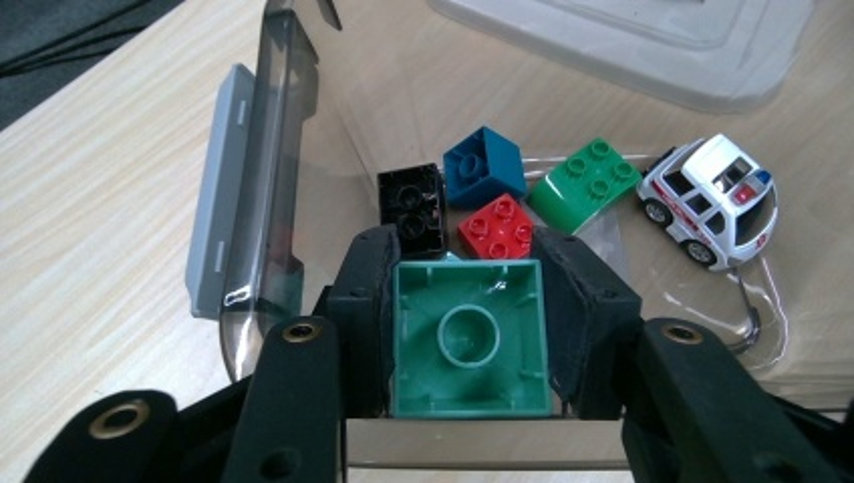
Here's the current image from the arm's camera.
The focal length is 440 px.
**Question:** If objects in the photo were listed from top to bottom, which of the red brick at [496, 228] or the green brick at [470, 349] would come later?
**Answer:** the green brick

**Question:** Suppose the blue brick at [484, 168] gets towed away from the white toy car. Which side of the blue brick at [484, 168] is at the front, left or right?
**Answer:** left

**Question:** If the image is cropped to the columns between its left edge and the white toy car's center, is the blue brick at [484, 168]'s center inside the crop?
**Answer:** yes

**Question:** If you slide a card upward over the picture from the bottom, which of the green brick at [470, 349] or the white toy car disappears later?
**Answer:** the white toy car

